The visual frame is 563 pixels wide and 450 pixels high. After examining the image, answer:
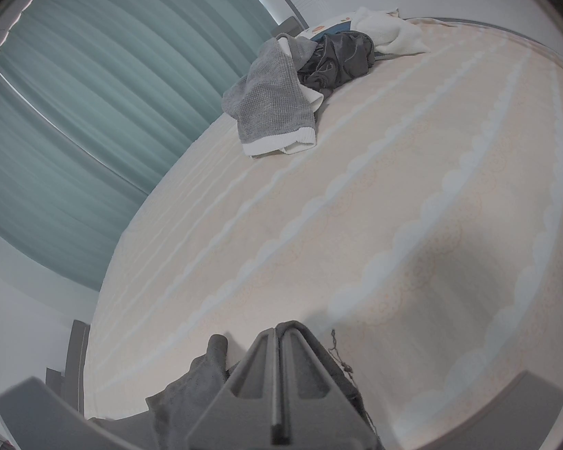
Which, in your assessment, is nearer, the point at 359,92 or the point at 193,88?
the point at 359,92

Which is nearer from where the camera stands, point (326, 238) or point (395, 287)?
point (395, 287)

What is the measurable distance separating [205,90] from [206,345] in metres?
1.519

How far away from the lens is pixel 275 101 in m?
0.219

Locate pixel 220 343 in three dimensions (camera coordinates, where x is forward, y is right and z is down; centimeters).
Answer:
(12.3, -5.0, 9.8)

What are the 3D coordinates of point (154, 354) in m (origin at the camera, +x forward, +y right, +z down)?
(0.169, -0.171, 0.172)

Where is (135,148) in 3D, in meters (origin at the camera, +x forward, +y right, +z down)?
(1.057, -1.106, -0.610)

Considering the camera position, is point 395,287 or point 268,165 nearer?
point 395,287

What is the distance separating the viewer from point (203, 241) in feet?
0.762

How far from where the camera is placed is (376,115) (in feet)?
0.582

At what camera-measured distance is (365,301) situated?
9.4 centimetres

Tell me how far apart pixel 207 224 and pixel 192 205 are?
4.50 inches

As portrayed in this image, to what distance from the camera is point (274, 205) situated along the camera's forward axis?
188mm

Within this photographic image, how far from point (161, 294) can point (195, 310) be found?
0.113 m

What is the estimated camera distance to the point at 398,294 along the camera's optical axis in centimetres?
8.6

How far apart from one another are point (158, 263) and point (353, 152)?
0.368m

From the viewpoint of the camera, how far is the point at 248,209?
21.1 cm

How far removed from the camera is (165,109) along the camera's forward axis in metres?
1.016

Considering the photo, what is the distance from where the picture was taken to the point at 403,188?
0.118m

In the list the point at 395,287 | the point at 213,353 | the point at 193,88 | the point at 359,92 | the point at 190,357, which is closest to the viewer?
the point at 395,287

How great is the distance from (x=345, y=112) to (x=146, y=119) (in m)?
1.455

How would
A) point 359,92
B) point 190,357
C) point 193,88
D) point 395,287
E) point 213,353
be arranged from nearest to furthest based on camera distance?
point 395,287, point 213,353, point 190,357, point 359,92, point 193,88

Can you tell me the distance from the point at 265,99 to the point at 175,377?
0.365 metres
